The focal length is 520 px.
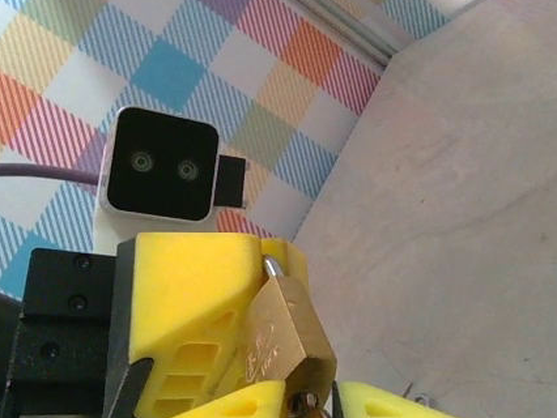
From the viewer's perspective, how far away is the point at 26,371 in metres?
0.160

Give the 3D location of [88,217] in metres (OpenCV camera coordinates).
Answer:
(-0.277, 0.013, 0.761)

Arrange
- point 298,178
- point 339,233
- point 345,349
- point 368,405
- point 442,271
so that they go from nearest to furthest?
point 368,405, point 442,271, point 345,349, point 339,233, point 298,178

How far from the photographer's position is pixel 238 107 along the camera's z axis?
0.842 metres

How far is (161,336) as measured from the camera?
12.0 cm

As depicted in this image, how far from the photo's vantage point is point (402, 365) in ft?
1.345

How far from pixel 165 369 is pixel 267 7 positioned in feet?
2.719

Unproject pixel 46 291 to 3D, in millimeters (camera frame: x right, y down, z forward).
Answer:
(-75, 27, 169)

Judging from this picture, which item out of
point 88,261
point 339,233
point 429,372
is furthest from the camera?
point 339,233

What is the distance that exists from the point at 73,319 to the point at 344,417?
0.122 metres

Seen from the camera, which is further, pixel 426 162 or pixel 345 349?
pixel 426 162

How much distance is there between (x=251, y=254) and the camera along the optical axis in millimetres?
121

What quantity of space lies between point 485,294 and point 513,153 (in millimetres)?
137

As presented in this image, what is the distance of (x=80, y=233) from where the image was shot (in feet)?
2.483

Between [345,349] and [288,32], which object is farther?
[288,32]

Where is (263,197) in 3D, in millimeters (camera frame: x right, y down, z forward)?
(-24, -18, 848)

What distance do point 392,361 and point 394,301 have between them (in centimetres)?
6.5

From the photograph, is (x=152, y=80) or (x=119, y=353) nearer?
(x=119, y=353)

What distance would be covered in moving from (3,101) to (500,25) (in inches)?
26.05

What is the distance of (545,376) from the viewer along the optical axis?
0.289 m

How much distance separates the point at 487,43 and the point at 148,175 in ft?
1.699

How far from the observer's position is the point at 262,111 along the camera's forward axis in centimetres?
85.4

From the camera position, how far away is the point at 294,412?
0.309 ft
